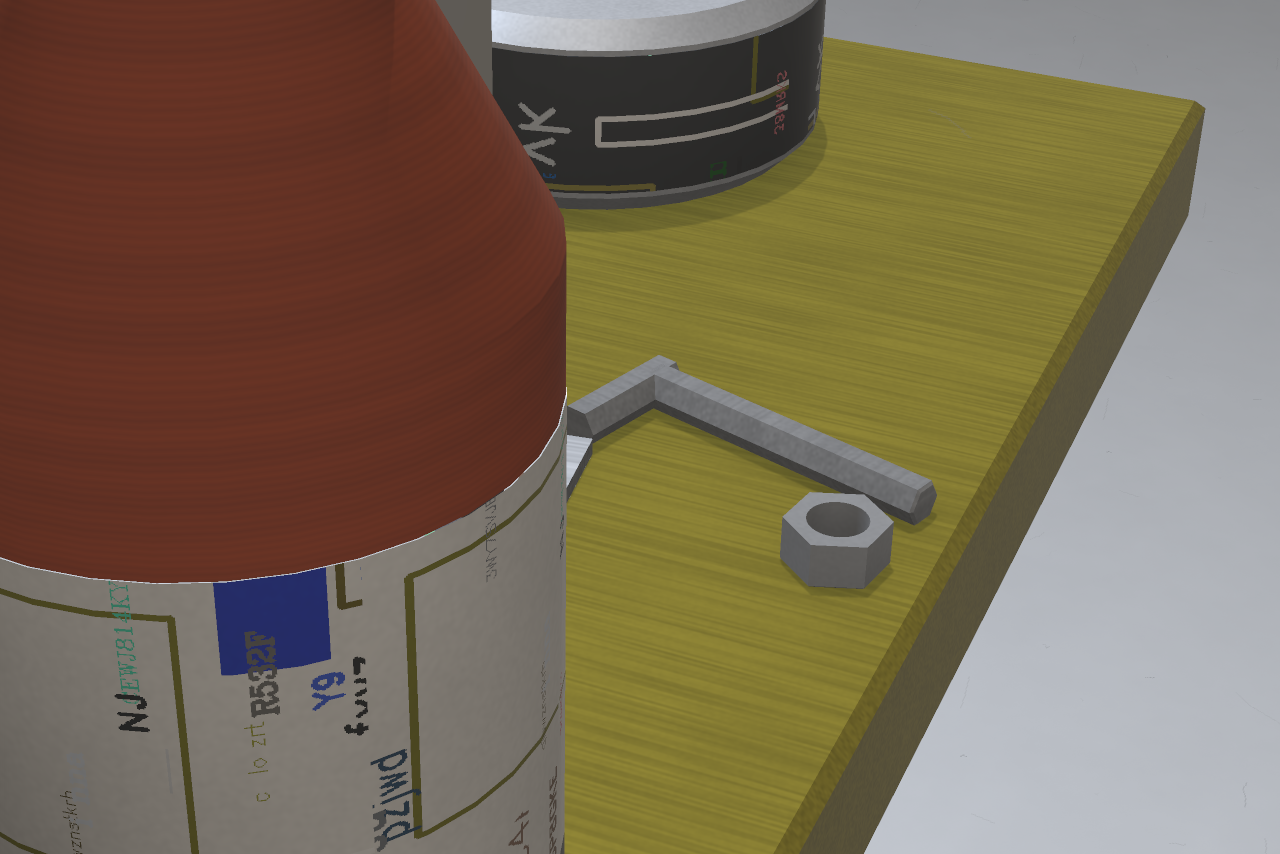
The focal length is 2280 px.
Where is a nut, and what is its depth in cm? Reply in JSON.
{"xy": [836, 540], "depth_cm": 29.8}
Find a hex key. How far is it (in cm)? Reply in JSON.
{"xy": [751, 435], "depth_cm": 32.7}
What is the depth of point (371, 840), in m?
0.173
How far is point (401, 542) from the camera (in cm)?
16.2
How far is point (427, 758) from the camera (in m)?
0.173
